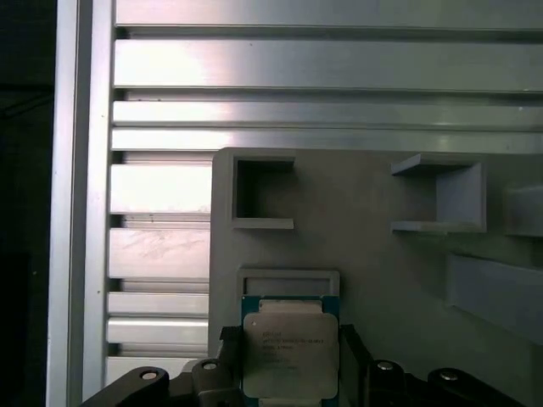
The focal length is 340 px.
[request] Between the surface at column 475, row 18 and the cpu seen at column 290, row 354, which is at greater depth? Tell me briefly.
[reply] Farther: the surface at column 475, row 18
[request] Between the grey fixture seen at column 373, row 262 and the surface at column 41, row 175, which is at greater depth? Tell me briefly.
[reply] Farther: the surface at column 41, row 175
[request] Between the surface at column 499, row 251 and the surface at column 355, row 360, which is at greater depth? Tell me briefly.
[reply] Farther: the surface at column 499, row 251
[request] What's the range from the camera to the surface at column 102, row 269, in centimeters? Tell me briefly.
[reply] It's roughly 20.8 centimeters from the lens.
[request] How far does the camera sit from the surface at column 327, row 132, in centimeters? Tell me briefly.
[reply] Around 21.0 centimeters.
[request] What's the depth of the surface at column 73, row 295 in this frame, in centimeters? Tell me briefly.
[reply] The camera is 20.8 centimeters from the surface at column 73, row 295.
